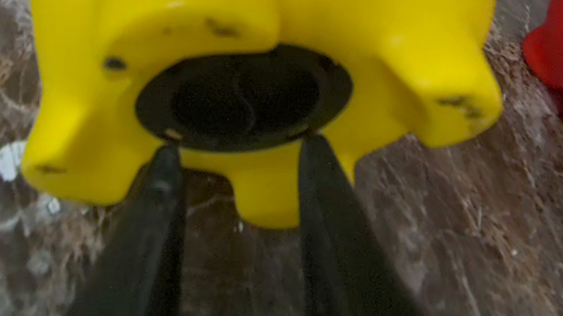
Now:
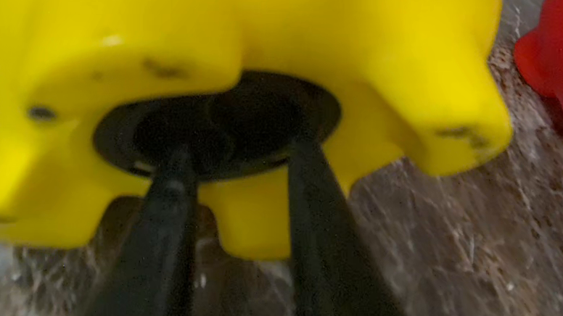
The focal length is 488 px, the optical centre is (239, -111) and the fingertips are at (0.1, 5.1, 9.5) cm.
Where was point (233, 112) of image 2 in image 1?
[257, 87]
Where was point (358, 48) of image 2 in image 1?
[373, 28]
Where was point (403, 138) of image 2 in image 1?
[405, 113]
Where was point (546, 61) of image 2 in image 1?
[551, 52]
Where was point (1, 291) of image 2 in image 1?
[72, 222]
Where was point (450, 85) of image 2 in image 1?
[450, 61]
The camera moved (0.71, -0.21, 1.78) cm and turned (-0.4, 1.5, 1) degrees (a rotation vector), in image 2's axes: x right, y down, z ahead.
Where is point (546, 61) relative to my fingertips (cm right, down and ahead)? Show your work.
Match in image 1: (551, 52)
Lens distortion: small
Corrected for the turn = (551, 52) rotated by (0.4, -1.5, -1) degrees = (535, 40)
Disparity in y = 40 - 61 = -21 px
Pixels from centre = 40 - (-111) = 151 px
Depth = (focal length * move down - pixels from centre * move ahead) / disparity = (488 * (-0.21) - 151 * 1.78) / (-21) = (-102.48 - 268.78) / (-21) = -371.26 / (-21) = 17.7 cm
Right of the camera: about 11.2 cm
Down from the camera: about 5.8 cm
From the fingertips = (right, down, depth) - fingertips = (11.2, 5.8, 17.7) - (0.1, 5.1, 9.5) = (11.1, 0.7, 8.2) cm
Between the fingers? no
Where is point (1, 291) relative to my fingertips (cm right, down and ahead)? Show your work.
Match in image 1: (72, 222)
Lens distortion: small
Corrected for the turn = (72, 222) rotated by (0.4, -1.5, -1) degrees = (64, 223)
Disparity in y = 223 - 291 = -68 px
Pixels from centre = 223 - (-111) = 334 px
Depth = (focal length * move down - pixels from centre * move ahead) / disparity = (488 * (-0.21) - 334 * 1.78) / (-68) = (-102.48 - 594.52) / (-68) = -697 / (-68) = 10.2 cm
Right of the camera: about -5.0 cm
Down from the camera: about 7.9 cm
From the fingertips = (right, down, depth) - fingertips = (-5.0, 7.9, 10.2) - (0.1, 5.1, 9.5) = (-5.1, 2.8, 0.7) cm
Between the fingers? no
